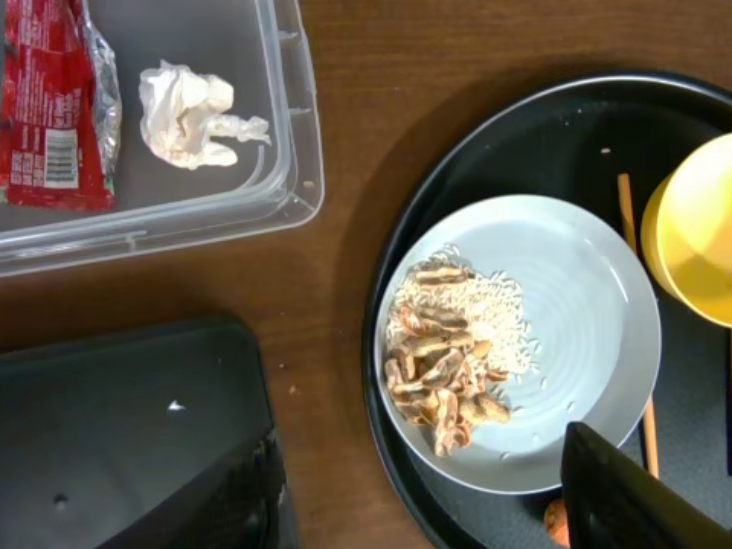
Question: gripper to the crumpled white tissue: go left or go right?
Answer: Left.

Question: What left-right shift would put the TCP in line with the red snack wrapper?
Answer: Left: 20.6cm.

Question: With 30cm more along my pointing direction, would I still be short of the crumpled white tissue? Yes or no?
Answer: No.

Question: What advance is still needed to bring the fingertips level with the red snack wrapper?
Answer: Approx. 20.6cm.

